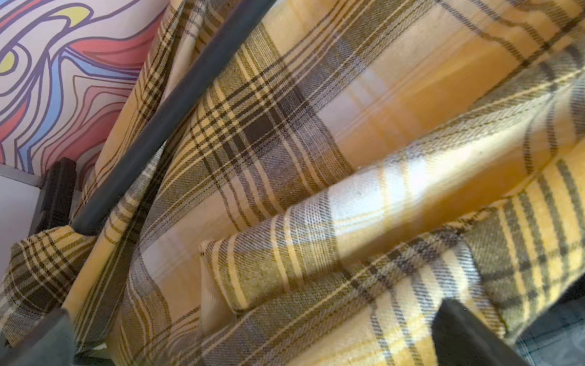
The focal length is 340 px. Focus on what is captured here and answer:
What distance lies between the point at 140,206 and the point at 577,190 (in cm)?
31.5

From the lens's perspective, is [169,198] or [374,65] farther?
[169,198]

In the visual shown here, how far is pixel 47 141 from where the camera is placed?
1.501 ft

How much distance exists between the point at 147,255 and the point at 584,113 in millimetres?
295

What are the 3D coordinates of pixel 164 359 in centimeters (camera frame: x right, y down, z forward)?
(-9.3, 11.6, 25.2)

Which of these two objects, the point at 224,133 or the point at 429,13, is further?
the point at 224,133

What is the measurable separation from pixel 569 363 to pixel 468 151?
0.368m

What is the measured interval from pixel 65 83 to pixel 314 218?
42.5cm

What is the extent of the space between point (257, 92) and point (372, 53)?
0.290 ft

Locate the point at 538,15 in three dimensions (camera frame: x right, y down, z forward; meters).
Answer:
(0.119, -0.079, 0.181)

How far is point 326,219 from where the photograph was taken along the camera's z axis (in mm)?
178

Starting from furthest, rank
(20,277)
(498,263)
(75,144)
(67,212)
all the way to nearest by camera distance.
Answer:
(75,144), (67,212), (20,277), (498,263)

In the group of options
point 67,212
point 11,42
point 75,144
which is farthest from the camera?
point 75,144

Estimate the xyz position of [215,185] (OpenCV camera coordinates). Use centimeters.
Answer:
(-6.3, 0.1, 27.2)

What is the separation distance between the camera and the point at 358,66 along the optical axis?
0.228 meters

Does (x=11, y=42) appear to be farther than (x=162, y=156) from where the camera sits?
Yes

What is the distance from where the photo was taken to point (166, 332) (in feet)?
0.937

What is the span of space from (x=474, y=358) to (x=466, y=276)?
8.0cm

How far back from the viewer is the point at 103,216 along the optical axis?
0.324 meters

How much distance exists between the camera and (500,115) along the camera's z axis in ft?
0.542

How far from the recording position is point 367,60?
0.225 meters

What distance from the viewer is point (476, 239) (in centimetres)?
16.5

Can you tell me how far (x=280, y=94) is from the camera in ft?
0.842
